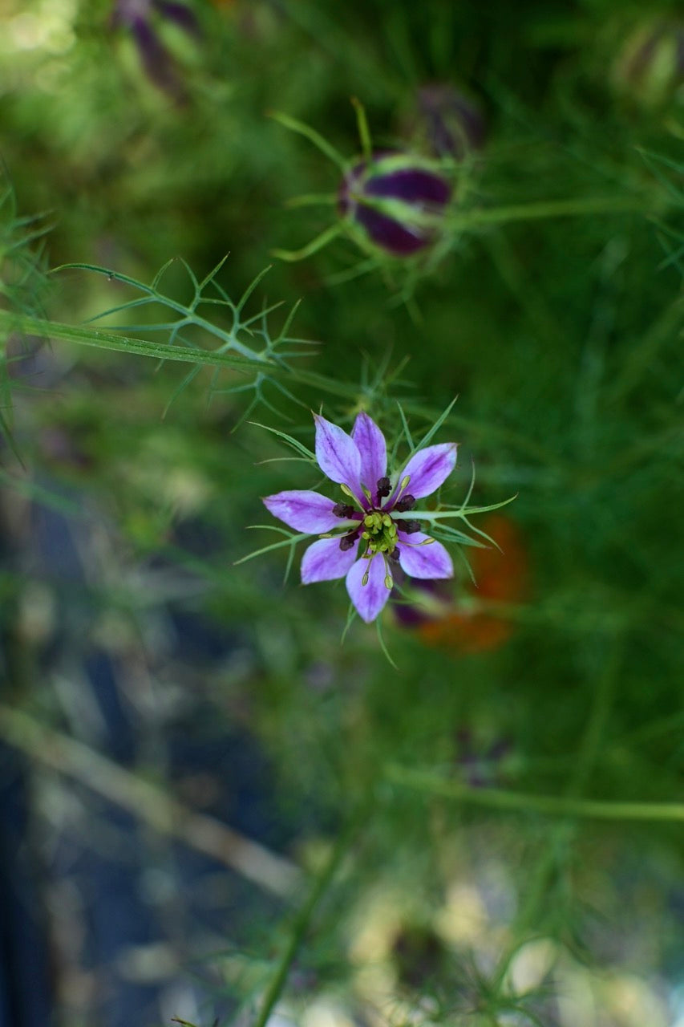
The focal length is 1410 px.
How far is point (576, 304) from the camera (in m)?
0.434
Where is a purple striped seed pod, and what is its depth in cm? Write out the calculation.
Pixel: (395, 201)
Endpoints: (342, 182), (443, 218)
Size in the image = √((443 − 342)² + (218 − 182)²) = 107 px
True size ≈ 2.3 cm
Distance = focal length × true size / size in the image = 1410 × 2.3 / 107 = 30.3 cm
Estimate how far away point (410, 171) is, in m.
0.309
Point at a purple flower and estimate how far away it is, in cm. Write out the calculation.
Pixel: (366, 513)
Endpoints: (361, 413), (373, 619)
Size in the image = √((373 − 361)² + (619 − 413)²) = 206 px
True size ≈ 3.6 cm
Distance = focal length × true size / size in the image = 1410 × 3.6 / 206 = 24.6 cm
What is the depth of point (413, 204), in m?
0.308
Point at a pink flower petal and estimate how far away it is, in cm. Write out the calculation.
Pixel: (303, 510)
Endpoints: (264, 499), (341, 521)
Size in the image = √((341 − 264)² + (521 − 499)²) = 80 px
True size ≈ 1.4 cm
Distance = focal length × true size / size in the image = 1410 × 1.4 / 80 = 24.7 cm
